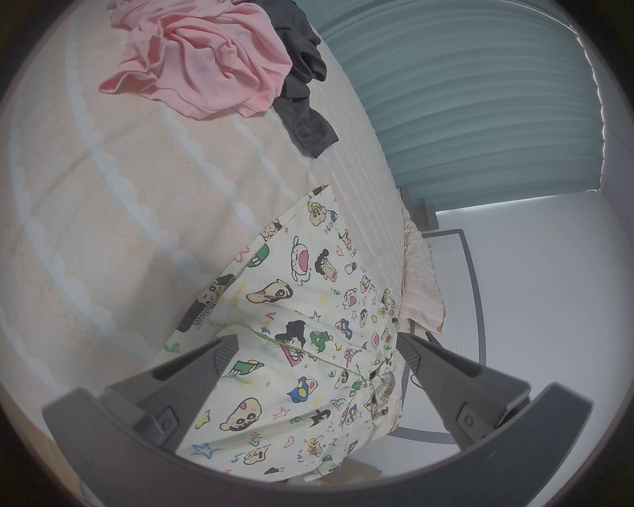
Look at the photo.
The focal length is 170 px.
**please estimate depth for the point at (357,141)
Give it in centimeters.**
Roughly 54.2 cm

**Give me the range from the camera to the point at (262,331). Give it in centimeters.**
Roughly 16.3 cm

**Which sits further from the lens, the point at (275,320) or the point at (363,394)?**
The point at (363,394)

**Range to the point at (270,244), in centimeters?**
Roughly 19.0 cm

